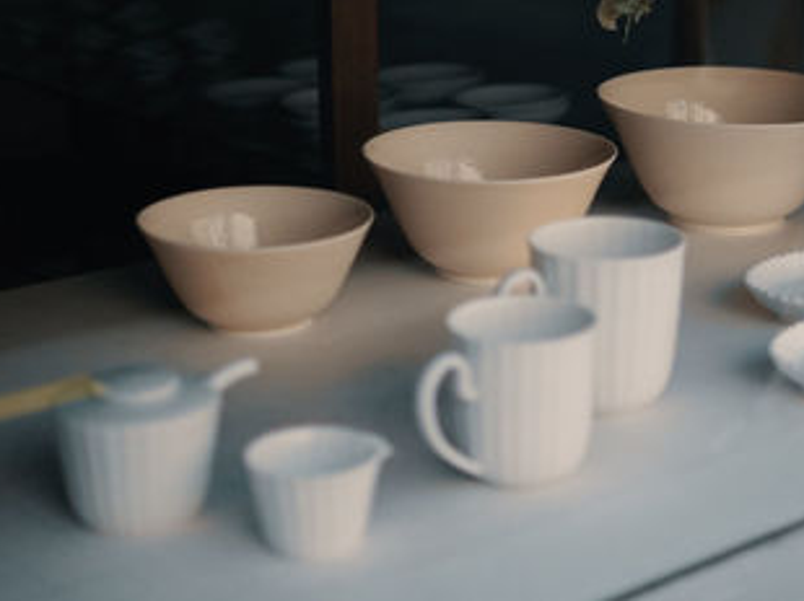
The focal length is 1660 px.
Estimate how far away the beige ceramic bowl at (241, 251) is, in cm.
102.0
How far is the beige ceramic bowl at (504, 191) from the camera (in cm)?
112.0
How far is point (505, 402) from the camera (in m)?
0.848
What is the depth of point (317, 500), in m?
0.792
